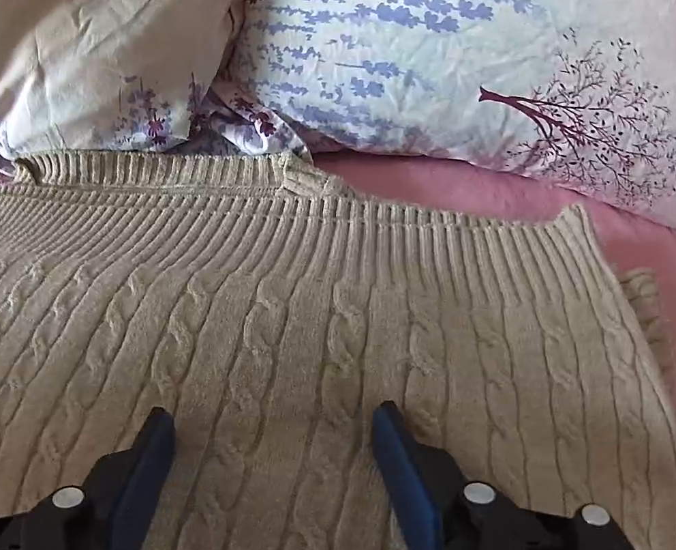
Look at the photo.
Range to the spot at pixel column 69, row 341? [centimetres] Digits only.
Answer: 12.9
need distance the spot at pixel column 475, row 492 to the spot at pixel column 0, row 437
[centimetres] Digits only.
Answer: 14.3
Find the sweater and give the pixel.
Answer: column 248, row 355
